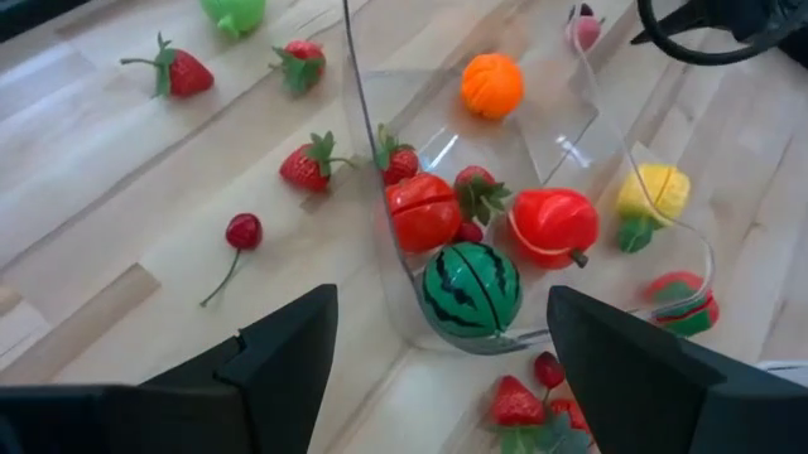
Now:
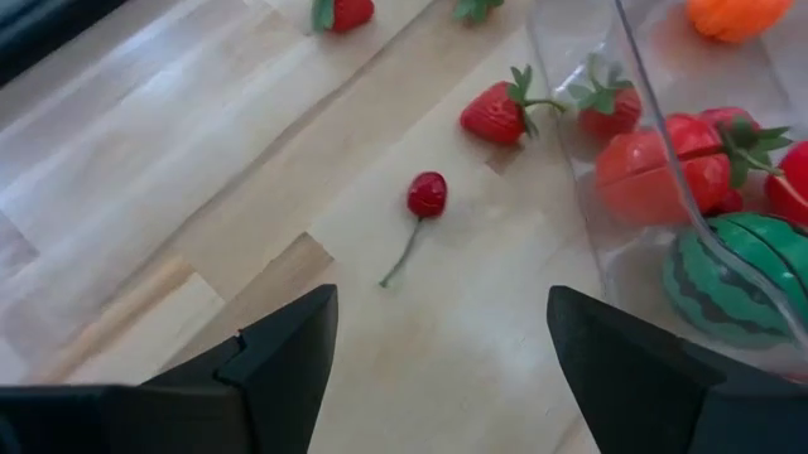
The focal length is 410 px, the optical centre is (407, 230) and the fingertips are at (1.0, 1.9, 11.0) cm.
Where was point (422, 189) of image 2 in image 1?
[238, 227]
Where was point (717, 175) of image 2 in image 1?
[449, 216]
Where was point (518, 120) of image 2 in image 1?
[316, 173]
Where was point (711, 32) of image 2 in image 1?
[476, 110]
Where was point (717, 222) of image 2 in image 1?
[446, 249]
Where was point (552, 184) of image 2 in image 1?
[353, 221]
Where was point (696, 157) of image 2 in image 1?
[433, 202]
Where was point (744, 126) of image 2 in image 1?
[480, 180]
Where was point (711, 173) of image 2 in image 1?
[445, 214]
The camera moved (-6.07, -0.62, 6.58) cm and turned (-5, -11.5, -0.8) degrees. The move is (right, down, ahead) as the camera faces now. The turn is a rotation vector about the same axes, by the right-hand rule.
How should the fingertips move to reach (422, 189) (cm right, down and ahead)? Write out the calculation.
Same point in image 1: (238, 227)
Lens distortion: small
Corrected for the turn = (238, 227) rotated by (5, 11.5, 0.8) degrees = (328, 191)
Parallax in x = 328 − 422 = -94 px
Pixels from centre = 328 − 407 = -79 px
Depth = (focal length × move right − pixels from centre × move ahead) / parallax = (410 × (-6.07) − (-79) × 6.58) / (-94) = (-2488.7 − (-519.82)) / (-94) = -1968.88 / (-94) = 20.9 cm
Right of the camera = (x − centre x) × depth / focal length = (422 − 407) × 20.9 / 410 = 0.8 cm
Down from the camera = (y − centre y) × depth / focal length = (189 − 230) × 20.9 / 410 = -2.1 cm
Offset = (right, down, depth) − fingertips = (0.8, -2.1, 20.9) − (1.0, 1.9, 11.0) = (-0.2, -4.0, 9.9) cm
Between the fingers? no
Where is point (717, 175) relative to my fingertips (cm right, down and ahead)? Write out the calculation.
Same point in image 1: (449, 216)
Lens distortion: small
Corrected for the turn = (449, 216) rotated by (5, 11.5, 0.8) degrees = (536, 180)
Parallax in x = 536 − 717 = -181 px
Pixels from centre = 536 − 407 = 129 px
Depth = (focal length × move right − pixels from centre × move ahead) / parallax = (410 × (-6.07) − 129 × 6.58) / (-181) = (-2488.7 − 848.82) / (-181) = -3337.52 / (-181) = 18.4 cm
Right of the camera ≈ 14.1 cm
Down from the camera ≈ -2.5 cm
Offset = (right, down, depth) − fingertips = (14.1, -2.5, 18.4) − (1.0, 1.9, 11.0) = (13.1, -4.4, 7.4) cm
Between the fingers? no
